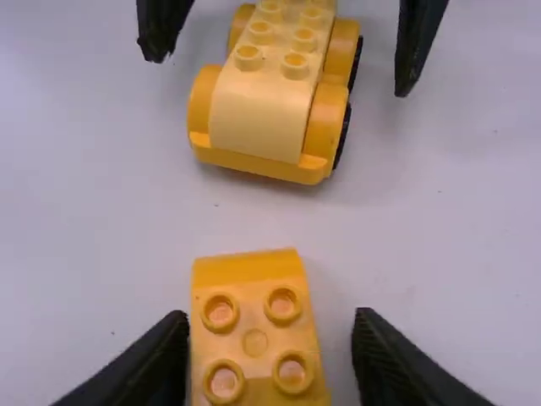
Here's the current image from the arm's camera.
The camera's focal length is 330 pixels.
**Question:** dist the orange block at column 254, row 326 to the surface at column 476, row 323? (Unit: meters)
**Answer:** 0.075

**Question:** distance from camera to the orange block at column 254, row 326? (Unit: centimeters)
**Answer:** 8.3

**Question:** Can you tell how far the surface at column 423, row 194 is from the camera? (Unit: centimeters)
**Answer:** 13.3

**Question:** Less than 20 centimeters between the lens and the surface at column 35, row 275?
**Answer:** Yes

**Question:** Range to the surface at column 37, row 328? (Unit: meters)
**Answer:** 0.101

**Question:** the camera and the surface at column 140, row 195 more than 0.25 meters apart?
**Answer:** No

